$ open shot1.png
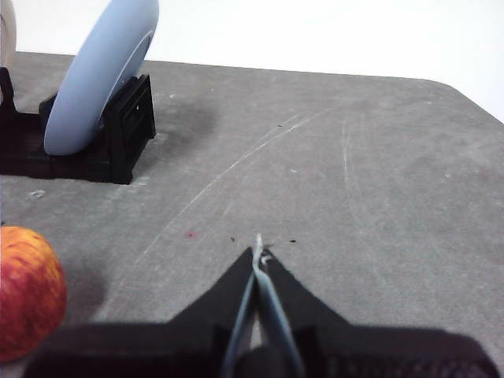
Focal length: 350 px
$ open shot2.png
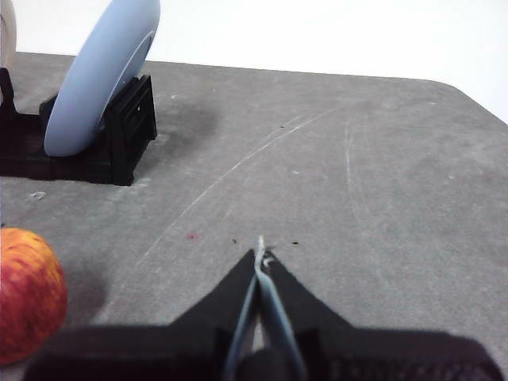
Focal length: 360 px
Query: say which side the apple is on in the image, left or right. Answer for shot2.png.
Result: left
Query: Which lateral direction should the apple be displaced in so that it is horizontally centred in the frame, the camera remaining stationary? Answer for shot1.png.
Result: right
